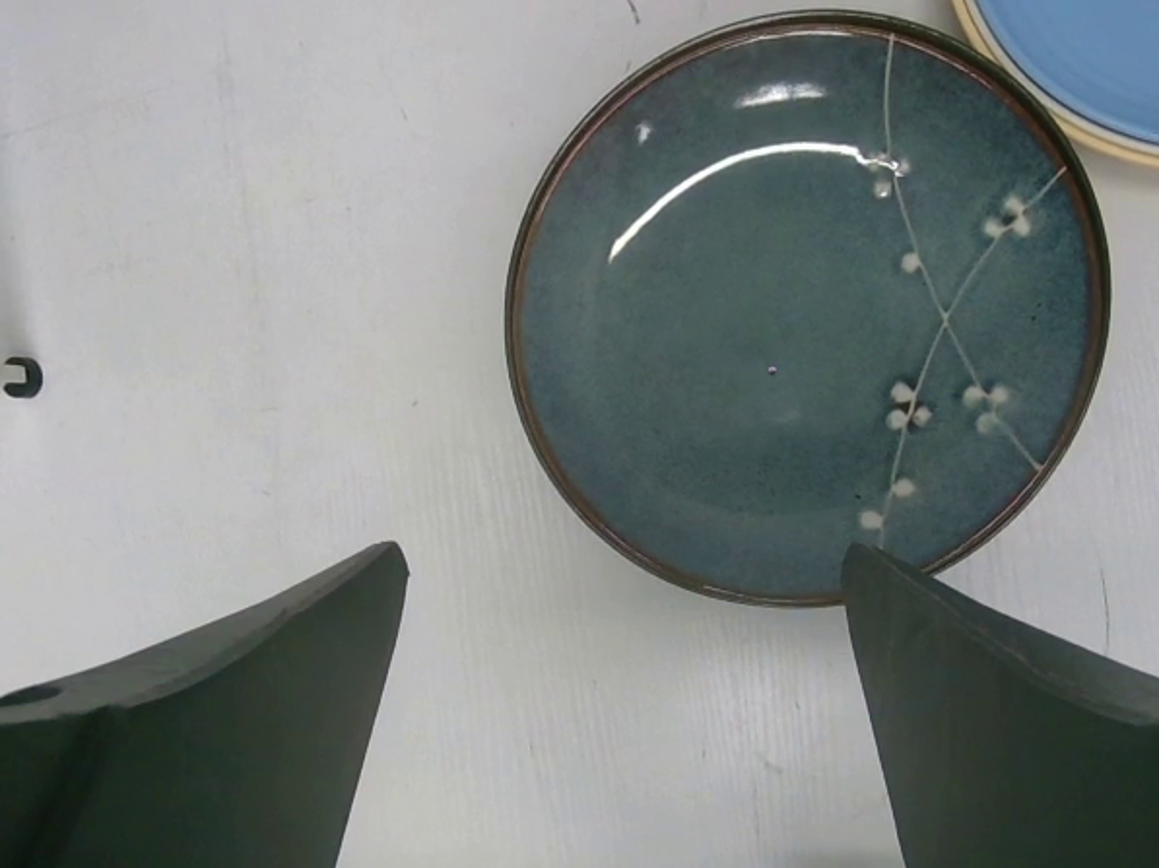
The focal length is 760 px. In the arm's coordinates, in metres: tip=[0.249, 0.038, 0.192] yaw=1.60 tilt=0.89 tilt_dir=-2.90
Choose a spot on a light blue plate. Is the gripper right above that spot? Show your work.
Light blue plate: pixel (1150, 68)
Going straight down, the gripper lands at: (724, 513)
Offset right in the picture ≈ 0.149 m
Offset up in the picture ≈ 0.156 m
Picture right, in the arm's axes = (cos(yaw), sin(yaw)) = (cos(1.60), sin(1.60)) = (-0.029, 1.000)
Picture up, in the arm's axes = (-sin(yaw), cos(yaw)) = (-1.000, -0.029)
Move = offset right × picture right + offset up × picture up = 0.149 × (-0.029, 1.000) + 0.156 × (-1.000, -0.029) = (-0.160, 0.144) m
Target = tip + move = (0.249, 0.038) + (-0.160, 0.144) = (0.089, 0.182) m
Distance to move = √((-0.160)² + 0.144²) = 0.215 m
Lined up (within 0.02 m)? 0.215 ≥ 0.02, so no
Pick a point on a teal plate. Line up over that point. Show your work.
Teal plate: pixel (808, 309)
Going straight down, the gripper lands at: (724, 513)
Offset right in the picture ≈ 0.032 m
Offset up in the picture ≈ 0.079 m
Picture right, in the arm's axes = (cos(yaw), sin(yaw)) = (cos(1.60), sin(1.60)) = (-0.029, 1.000)
Picture up, in the arm's axes = (-sin(yaw), cos(yaw)) = (-1.000, -0.029)
Move = offset right × picture right + offset up × picture up = 0.032 × (-0.029, 1.000) + 0.079 × (-1.000, -0.029) = (-0.080, 0.030) m
Target = tip + move = (0.249, 0.038) + (-0.080, 0.030) = (0.169, 0.068) m
Distance to move = √((-0.080)² + 0.030²) = 0.085 m
Lined up to begin with (within 0.02 m)? 0.085 ≥ 0.02, so no
